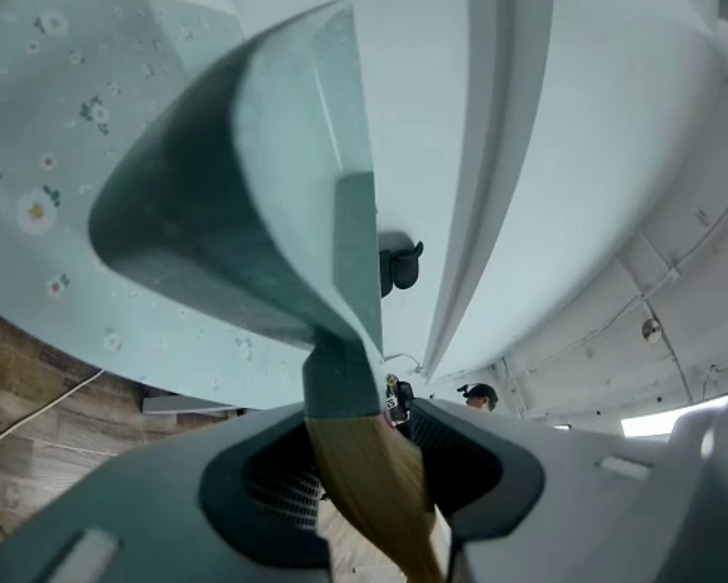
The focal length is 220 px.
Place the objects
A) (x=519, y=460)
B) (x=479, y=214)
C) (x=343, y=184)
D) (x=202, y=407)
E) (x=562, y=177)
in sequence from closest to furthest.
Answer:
1. (x=519, y=460)
2. (x=343, y=184)
3. (x=202, y=407)
4. (x=562, y=177)
5. (x=479, y=214)

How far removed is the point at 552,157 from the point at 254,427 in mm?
976

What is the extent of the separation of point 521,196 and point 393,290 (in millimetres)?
849

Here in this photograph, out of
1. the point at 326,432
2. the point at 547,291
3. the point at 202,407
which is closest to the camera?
the point at 326,432

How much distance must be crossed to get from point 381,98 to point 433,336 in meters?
2.114

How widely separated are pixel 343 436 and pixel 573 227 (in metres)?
1.444

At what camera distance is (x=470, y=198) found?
2.828 ft

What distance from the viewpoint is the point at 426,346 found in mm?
2489

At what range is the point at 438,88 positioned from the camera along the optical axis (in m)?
0.496

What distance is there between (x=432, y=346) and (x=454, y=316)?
928 mm

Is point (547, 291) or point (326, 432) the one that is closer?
point (326, 432)

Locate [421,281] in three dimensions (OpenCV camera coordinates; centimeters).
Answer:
(35.0, -6.3, 132.6)

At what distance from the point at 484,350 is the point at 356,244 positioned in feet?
10.434

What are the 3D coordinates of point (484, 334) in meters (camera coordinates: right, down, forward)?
(1.220, 0.441, 2.084)

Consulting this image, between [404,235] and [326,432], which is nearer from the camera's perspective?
[326,432]

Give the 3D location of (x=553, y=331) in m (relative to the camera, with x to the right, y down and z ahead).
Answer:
(2.493, 0.534, 2.380)

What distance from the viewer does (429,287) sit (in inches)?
55.38

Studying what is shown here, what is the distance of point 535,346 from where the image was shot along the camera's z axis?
2775mm

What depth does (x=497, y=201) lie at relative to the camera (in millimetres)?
786

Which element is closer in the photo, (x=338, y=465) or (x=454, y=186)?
(x=338, y=465)

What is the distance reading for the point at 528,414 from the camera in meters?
3.161

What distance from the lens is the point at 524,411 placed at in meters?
3.261

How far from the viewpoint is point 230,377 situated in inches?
6.77
